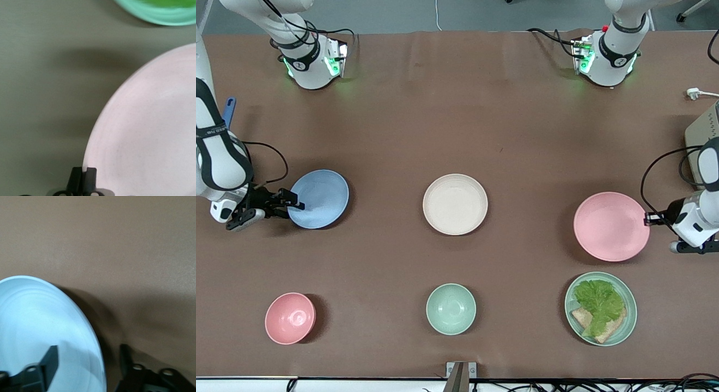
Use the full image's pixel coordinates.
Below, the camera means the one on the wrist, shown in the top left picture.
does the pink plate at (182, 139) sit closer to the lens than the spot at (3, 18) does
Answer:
yes
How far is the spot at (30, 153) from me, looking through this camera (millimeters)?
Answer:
268 millimeters
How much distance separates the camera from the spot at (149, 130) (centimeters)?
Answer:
18 centimeters
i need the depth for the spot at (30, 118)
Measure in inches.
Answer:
10 inches
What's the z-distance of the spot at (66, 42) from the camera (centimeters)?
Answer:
24 centimeters
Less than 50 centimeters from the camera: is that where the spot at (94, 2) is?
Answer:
yes
